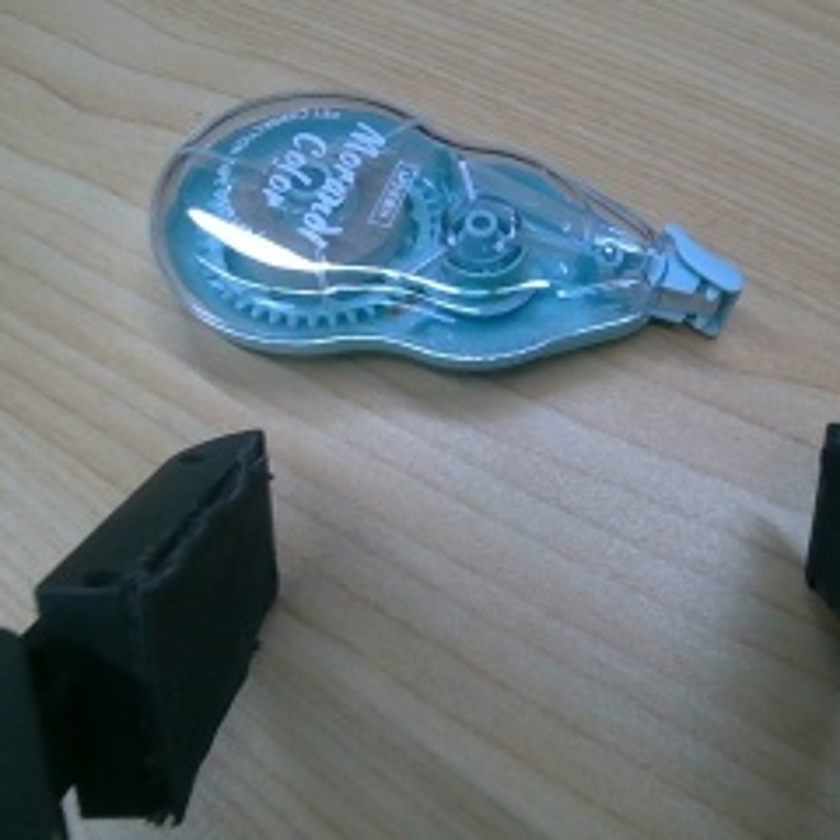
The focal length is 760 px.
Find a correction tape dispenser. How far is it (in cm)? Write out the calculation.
Pixel: (358, 236)
Edge pixels: (157, 210), (725, 261)
Size in the image = √((725 - 157)² + (261 - 210)²) = 570 px
Real size ≈ 9.0 cm
Distance = focal length × real size / size in the image = 760 × 9.0 / 570 = 12.0 cm
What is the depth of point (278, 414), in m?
0.117
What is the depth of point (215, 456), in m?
0.082
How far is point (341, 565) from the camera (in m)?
0.106
